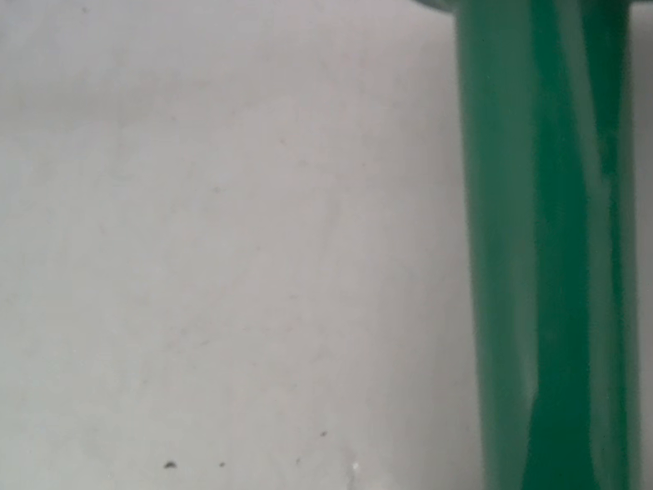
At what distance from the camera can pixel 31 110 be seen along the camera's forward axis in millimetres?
107

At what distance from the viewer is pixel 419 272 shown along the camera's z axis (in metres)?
0.090

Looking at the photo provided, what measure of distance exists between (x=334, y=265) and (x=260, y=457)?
3.3 cm

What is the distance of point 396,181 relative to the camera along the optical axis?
8.9 centimetres

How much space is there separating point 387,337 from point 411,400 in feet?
0.035

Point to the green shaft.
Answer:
(547, 266)

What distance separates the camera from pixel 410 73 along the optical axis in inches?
3.41

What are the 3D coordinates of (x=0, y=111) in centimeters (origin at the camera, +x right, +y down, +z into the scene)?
(-4.6, -1.9, 10.9)

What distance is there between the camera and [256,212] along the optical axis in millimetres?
97

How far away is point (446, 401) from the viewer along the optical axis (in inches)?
3.58

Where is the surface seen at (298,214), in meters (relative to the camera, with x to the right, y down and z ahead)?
(-0.003, -0.004, 0.095)

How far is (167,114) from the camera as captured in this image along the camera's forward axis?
0.328 feet

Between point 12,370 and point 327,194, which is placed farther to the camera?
point 12,370

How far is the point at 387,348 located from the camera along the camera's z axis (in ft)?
0.306

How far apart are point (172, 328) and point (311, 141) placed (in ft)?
0.121

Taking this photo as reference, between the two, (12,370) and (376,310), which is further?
(12,370)

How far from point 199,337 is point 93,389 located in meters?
0.020
